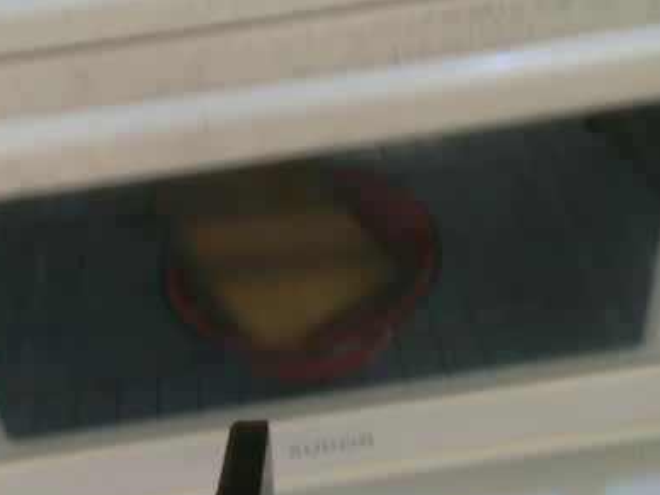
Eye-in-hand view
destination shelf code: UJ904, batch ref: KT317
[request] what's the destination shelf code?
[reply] the destination shelf code is UJ904.
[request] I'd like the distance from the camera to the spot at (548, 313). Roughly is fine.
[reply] about 0.48 meters
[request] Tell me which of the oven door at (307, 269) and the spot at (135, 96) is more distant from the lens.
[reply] the oven door at (307, 269)
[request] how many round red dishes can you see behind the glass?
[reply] there's one round red dish.
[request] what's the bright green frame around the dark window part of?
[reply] the frame isn't green, it's a pale off-white, and it looks like part of an oven door.
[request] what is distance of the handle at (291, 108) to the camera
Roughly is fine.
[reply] about 0.34 meters
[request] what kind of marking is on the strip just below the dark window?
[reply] small, blurry grey lettering
